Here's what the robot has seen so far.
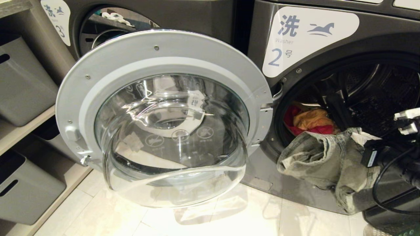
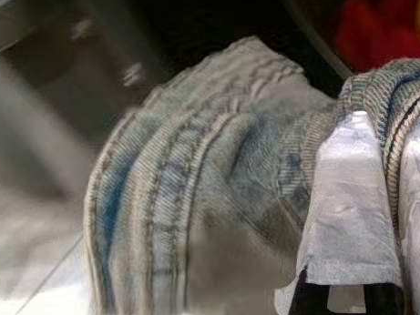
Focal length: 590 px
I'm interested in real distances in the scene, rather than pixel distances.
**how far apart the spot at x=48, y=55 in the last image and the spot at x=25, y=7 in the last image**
Roughly 0.051 meters in a straight line.

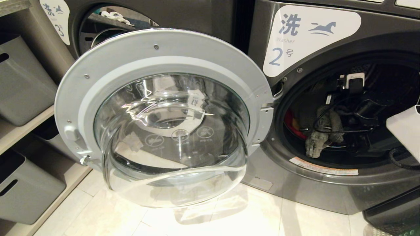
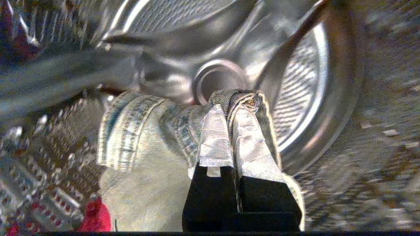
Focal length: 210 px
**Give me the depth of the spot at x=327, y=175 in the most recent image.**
It's about 0.387 meters away.

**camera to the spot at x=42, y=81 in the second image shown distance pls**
Approximately 0.355 meters.

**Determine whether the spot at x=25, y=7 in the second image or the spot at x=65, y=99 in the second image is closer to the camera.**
Going with the spot at x=25, y=7 in the second image.

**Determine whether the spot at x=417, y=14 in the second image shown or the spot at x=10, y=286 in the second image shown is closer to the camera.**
The nearer one is the spot at x=417, y=14 in the second image shown.

